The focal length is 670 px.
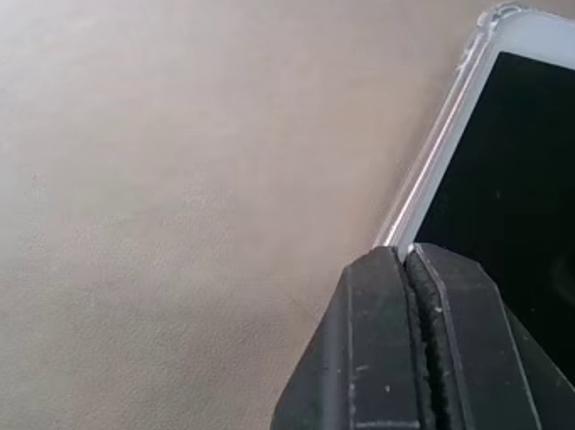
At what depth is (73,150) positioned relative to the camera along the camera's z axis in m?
0.123

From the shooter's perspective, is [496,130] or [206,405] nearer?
[206,405]

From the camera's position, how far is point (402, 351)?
0.215ft

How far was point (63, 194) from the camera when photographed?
11.8cm

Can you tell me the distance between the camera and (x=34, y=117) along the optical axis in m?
0.128

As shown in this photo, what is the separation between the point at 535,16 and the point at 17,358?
122 millimetres

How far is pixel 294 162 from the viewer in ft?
0.399

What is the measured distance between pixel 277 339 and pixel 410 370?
4.0cm

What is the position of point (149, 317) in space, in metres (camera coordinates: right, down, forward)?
(-0.021, 0.016, 0.103)

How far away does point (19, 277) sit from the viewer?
0.108m

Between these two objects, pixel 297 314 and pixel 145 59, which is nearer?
pixel 297 314

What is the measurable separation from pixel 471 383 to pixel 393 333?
11 mm

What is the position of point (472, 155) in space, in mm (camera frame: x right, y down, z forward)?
(35, -11, 125)

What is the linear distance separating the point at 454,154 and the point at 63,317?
0.074m

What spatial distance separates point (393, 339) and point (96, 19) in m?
0.105

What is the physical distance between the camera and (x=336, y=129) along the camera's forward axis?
126 mm

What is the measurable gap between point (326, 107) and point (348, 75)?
1.0 cm

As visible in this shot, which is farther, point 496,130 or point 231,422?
point 496,130

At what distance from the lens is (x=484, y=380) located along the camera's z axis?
6.1 centimetres

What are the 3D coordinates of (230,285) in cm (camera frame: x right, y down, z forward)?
(-0.9, 1.1, 10.7)

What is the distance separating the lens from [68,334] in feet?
0.335
